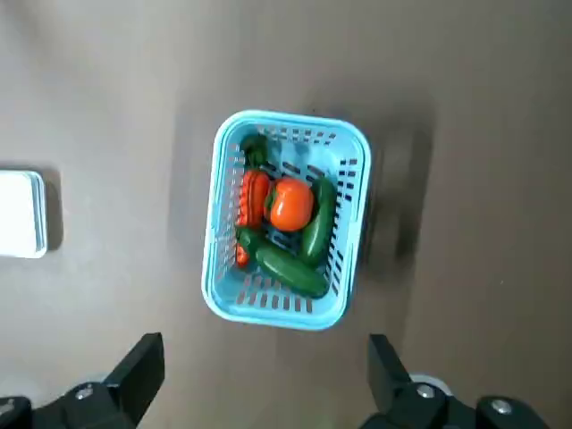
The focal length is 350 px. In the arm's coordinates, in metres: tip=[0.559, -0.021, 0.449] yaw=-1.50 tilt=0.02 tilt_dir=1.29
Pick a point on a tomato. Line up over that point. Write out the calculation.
Tomato: at (290, 205)
Going straight down, the gripper lands at: (287, 225)
Offset right in the picture ≈ 0.003 m
Offset up in the picture ≈ 0.032 m
Picture right, in the arm's axes = (cos(yaw), sin(yaw)) = (cos(-1.50), sin(-1.50)) = (0.071, -0.997)
Picture up, in the arm's axes = (-sin(yaw), cos(yaw)) = (0.997, 0.071)
Move = offset right × picture right + offset up × picture up = 0.003 × (0.071, -0.997) + 0.032 × (0.997, 0.071) = (0.032, -0.001) m
New position = tip + move = (0.559, -0.021) + (0.032, -0.001) = (0.591, -0.022) m
Distance to move = √(0.032² + (-0.001)²) = 0.032 m
Lined up before the move (within 0.02 m)? 0.032 ≥ 0.02, so no
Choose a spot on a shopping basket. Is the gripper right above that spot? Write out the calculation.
Shopping basket: at (349, 171)
Going straight down, the gripper lands at: (287, 225)
Offset right in the picture ≈ 0.089 m
Offset up in the picture ≈ 0.081 m
Picture right, in the arm's axes = (cos(yaw), sin(yaw)) = (cos(-1.50), sin(-1.50)) = (0.071, -0.997)
Picture up, in the arm's axes = (-sin(yaw), cos(yaw)) = (0.997, 0.071)
Move = offset right × picture right + offset up × picture up = 0.089 × (0.071, -0.997) + 0.081 × (0.997, 0.071) = (0.087, -0.083) m
New position = tip + move = (0.559, -0.021) + (0.087, -0.083) = (0.646, -0.104) m
Distance to move = √(0.087² + (-0.083)²) = 0.120 m
Lined up (within 0.02 m)? 0.120 ≥ 0.02, so no
